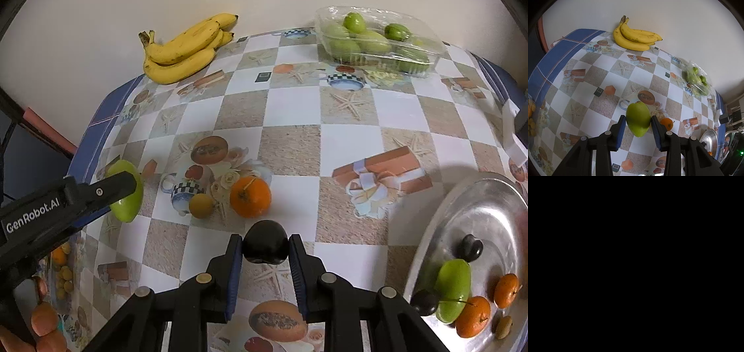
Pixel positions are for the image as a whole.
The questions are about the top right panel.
Depth estimate for the green mango at (638, 119), please. Give it in centimetres. No need to be exact. Just the number. -> 11
Pick the farther one: the checked tablecloth at (603, 63) or point (684, 60). -> point (684, 60)
Distance of the green mango at (638, 119) relative to the checked tablecloth at (603, 63)? Give it in centimetres. No need to be exact. Just the number. -> 22
which one closer to camera, point (587, 111) or point (660, 109)? -> point (587, 111)
Check whether point (617, 132) lies at a greater depth than point (643, 130). -> no
Can you tell how far point (589, 58) is from the camera? Give it in centimetres. No need to be exact. Just the number. -> 24
